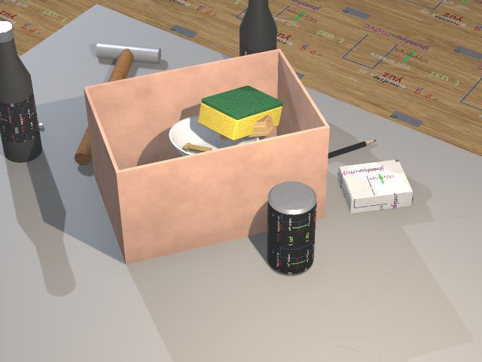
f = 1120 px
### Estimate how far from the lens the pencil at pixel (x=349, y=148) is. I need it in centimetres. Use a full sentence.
The z-distance from the camera to the pencil at pixel (x=349, y=148) is 175 centimetres.

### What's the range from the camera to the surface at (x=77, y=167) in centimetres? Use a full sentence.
The surface at (x=77, y=167) lies at roughly 173 centimetres from the camera.

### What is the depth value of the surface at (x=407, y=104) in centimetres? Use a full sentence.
The surface at (x=407, y=104) appears at a camera distance of 306 centimetres.

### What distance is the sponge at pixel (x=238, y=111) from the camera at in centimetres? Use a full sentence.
The sponge at pixel (x=238, y=111) lies at roughly 157 centimetres from the camera.

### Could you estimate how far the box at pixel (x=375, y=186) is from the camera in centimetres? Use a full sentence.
In camera coordinates, the box at pixel (x=375, y=186) has a depth of 165 centimetres.

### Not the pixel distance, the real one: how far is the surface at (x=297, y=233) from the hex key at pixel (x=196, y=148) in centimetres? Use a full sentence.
Going straight from the surface at (x=297, y=233) to the hex key at pixel (x=196, y=148) covers 21 centimetres.

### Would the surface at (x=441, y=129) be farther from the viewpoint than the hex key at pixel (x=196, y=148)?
Yes

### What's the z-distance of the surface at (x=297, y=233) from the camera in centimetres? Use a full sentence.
As far as I can tell, the surface at (x=297, y=233) is 150 centimetres from the camera.

